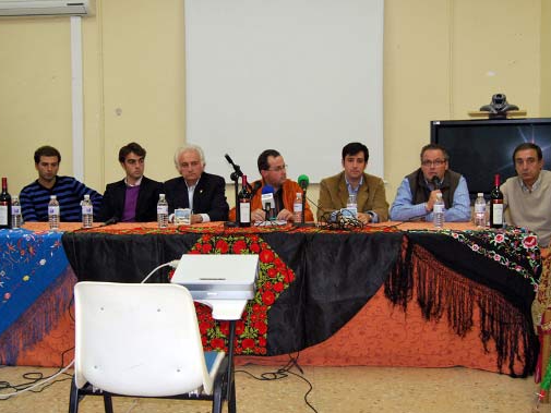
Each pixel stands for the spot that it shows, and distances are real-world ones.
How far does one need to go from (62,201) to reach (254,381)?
1983mm

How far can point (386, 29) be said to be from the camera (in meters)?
4.69

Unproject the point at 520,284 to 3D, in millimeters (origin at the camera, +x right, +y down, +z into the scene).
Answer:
(1111, 356, 2612)

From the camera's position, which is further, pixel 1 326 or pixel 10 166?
pixel 10 166

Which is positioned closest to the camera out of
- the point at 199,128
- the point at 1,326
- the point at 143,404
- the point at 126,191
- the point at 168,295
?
the point at 168,295

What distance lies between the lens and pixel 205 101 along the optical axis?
15.3 feet

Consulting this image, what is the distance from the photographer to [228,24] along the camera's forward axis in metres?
4.62

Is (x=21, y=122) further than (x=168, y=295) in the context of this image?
Yes

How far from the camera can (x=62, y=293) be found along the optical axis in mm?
2731

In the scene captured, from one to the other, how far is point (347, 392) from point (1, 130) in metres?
3.82

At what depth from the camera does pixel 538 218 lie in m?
3.45

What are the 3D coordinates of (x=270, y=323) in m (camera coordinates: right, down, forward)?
(-0.03, 0.55, 2.68)

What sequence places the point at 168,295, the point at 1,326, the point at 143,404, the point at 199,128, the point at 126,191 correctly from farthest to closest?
the point at 199,128
the point at 126,191
the point at 1,326
the point at 143,404
the point at 168,295

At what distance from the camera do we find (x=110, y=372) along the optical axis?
56.1 inches

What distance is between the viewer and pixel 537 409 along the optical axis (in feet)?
7.31

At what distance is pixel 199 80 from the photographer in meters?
4.64

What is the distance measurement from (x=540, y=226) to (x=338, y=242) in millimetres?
1487

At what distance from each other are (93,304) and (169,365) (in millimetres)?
243

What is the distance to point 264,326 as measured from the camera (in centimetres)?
268

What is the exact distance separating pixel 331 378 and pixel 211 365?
3.70 ft

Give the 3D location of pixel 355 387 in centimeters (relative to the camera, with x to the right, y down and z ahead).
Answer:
(35, 79, 250)

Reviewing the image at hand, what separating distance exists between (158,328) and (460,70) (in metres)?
4.01

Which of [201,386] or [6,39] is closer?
[201,386]
